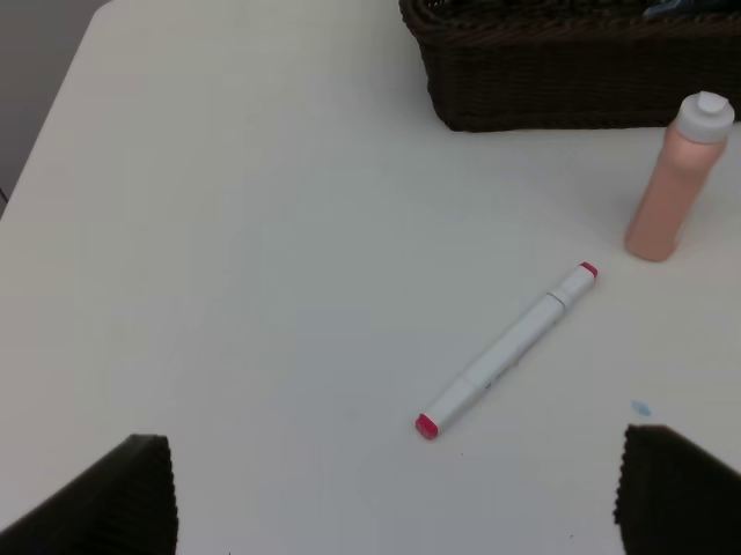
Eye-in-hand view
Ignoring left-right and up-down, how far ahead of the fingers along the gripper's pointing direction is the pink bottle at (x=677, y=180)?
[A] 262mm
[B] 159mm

A

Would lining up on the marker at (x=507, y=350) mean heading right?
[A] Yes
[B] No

A

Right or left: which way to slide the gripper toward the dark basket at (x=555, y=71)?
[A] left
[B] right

B

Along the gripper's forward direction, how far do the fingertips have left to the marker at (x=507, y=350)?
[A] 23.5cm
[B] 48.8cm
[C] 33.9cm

A

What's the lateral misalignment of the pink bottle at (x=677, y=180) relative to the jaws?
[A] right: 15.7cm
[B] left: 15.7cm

A

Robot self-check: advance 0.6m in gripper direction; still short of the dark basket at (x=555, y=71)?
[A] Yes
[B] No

B

